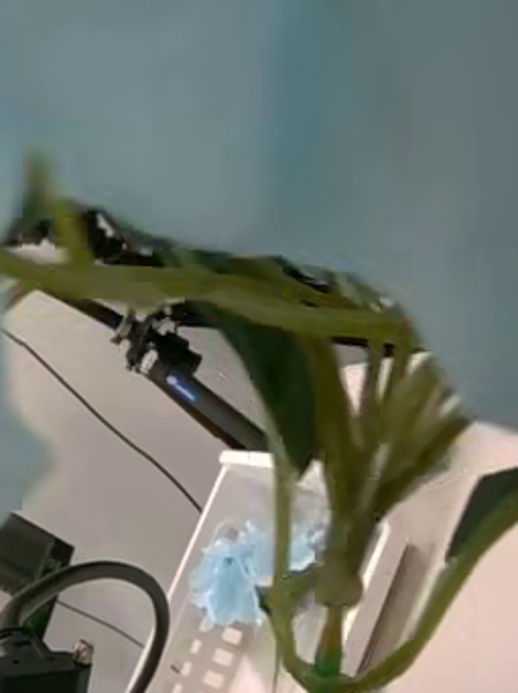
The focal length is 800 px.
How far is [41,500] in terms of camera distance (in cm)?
227.5

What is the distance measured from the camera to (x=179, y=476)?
95.52 inches

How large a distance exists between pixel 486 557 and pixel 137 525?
1.894 meters

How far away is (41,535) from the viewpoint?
223.6 cm

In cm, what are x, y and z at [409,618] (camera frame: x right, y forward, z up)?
(12.1, 63.4, -21.9)

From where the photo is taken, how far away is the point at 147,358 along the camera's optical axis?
137.2 centimetres

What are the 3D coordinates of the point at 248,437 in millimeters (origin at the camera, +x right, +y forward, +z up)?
(-17, 1282, -148)

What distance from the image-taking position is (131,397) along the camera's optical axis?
2.381 meters

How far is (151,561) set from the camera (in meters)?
2.372

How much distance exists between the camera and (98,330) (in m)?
2.348

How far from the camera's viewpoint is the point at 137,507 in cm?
236.8

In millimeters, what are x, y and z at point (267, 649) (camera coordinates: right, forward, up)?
(8, 817, -315)

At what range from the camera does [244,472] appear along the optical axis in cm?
83.9

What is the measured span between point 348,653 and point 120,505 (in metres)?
1.802
